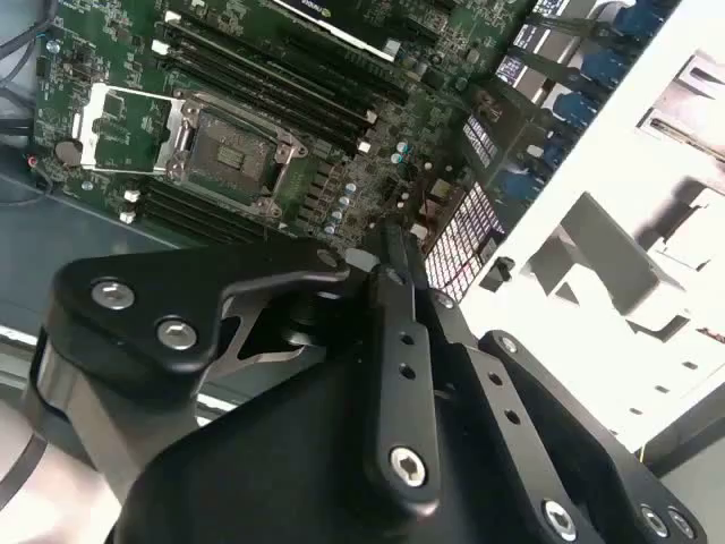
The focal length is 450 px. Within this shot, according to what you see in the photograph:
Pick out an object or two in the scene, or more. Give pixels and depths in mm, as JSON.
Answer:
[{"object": "black cpu socket", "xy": [228, 153], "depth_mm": 340}]

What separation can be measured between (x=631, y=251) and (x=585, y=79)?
0.130m

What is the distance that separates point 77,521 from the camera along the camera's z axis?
38.6 cm

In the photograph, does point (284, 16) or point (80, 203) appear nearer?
point (284, 16)

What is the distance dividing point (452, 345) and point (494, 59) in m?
0.261

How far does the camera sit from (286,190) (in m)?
0.356

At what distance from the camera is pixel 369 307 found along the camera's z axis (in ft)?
0.342

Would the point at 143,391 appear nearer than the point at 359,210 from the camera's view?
Yes

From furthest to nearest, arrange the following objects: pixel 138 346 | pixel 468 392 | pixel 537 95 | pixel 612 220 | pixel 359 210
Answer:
pixel 359 210 > pixel 612 220 > pixel 537 95 > pixel 468 392 > pixel 138 346

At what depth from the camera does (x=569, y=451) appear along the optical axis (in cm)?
9.2

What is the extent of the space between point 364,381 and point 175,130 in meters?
0.303

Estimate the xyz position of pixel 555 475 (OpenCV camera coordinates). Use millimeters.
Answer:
(32, 34, 73)

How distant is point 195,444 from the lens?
6.0cm

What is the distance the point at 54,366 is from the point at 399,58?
0.227 meters

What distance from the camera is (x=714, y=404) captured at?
1.653 meters

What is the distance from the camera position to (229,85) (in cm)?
31.3

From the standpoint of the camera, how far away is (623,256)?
0.919 ft

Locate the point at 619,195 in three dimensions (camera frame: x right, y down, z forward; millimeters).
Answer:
(210, -60, 361)
